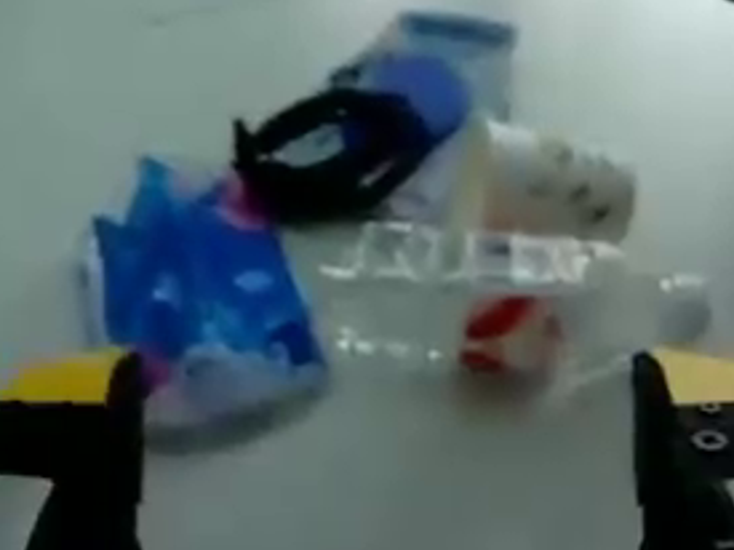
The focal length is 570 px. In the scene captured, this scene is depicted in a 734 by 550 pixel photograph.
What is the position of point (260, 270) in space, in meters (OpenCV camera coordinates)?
(-0.053, -0.001, 0.284)

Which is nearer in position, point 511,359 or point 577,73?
point 511,359

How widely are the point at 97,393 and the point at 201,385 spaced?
5.29 inches

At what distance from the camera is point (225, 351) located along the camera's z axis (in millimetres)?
216

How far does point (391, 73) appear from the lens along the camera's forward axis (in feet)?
1.287

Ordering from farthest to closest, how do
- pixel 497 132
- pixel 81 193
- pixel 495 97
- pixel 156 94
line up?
pixel 156 94 → pixel 495 97 → pixel 81 193 → pixel 497 132

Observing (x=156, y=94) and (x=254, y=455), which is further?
(x=156, y=94)

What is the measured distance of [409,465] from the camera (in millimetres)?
226

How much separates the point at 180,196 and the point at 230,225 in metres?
0.033

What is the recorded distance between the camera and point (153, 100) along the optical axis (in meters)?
0.397

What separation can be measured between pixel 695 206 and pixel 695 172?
3.8cm

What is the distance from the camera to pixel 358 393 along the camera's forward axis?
0.248m

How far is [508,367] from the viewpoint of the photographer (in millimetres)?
238

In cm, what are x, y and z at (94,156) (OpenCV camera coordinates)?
(-18.7, -7.2, 35.2)

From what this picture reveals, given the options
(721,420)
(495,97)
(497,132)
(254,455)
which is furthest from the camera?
(495,97)

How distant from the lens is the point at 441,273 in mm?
227

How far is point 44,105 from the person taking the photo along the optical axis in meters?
0.394

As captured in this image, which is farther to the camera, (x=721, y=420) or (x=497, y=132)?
(x=497, y=132)

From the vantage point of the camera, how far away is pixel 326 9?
494 mm

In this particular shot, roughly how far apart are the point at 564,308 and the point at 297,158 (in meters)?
0.194

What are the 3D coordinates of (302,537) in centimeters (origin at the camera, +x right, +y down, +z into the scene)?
(-2.5, 10.5, 20.6)

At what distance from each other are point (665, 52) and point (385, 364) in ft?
1.328

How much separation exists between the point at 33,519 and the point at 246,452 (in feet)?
0.552
